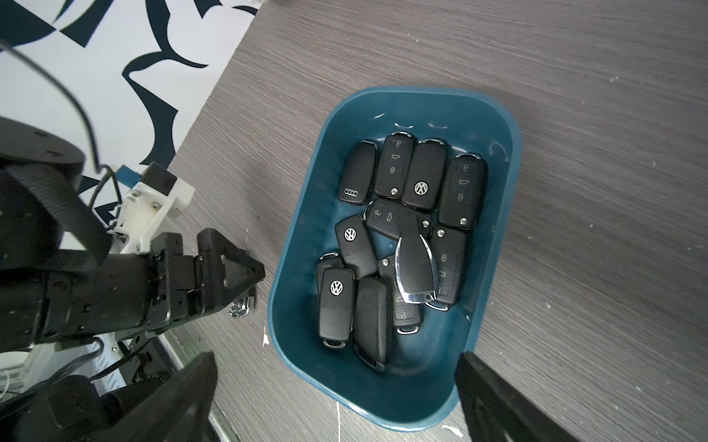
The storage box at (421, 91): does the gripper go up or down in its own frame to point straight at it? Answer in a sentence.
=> To aim directly at the storage box at (421, 91), the end effector must shift, in its own frame, up.
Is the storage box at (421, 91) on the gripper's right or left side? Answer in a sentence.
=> Compared with the jaws, the storage box at (421, 91) is off to the right.
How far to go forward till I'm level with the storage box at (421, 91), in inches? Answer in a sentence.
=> Counting only the direction the gripper points, the storage box at (421, 91) is ahead of the jaw tips by 6.9 inches.
